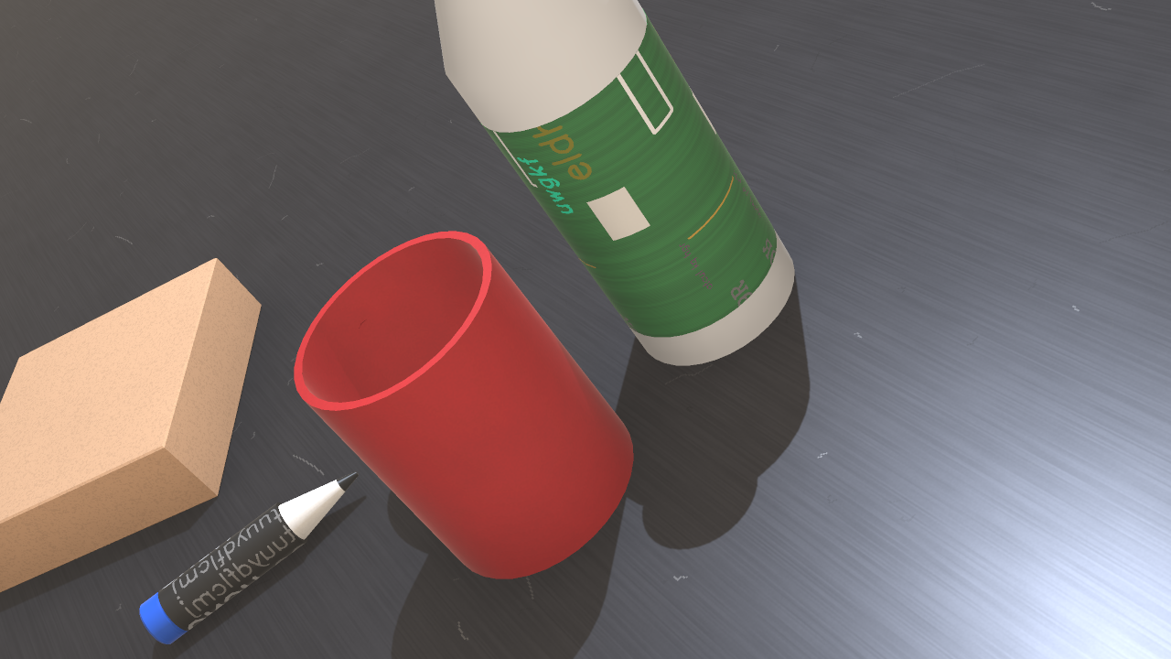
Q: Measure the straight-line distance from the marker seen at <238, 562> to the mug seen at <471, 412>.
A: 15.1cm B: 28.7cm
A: A
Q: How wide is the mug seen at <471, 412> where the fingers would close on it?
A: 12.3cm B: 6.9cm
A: B
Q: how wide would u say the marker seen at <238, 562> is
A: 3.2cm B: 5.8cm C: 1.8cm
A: C
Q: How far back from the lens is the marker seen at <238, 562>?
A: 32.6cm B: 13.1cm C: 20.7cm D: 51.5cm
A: D
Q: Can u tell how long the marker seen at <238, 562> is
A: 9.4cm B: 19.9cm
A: A
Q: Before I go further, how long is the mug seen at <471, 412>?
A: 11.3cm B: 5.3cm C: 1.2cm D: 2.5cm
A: A
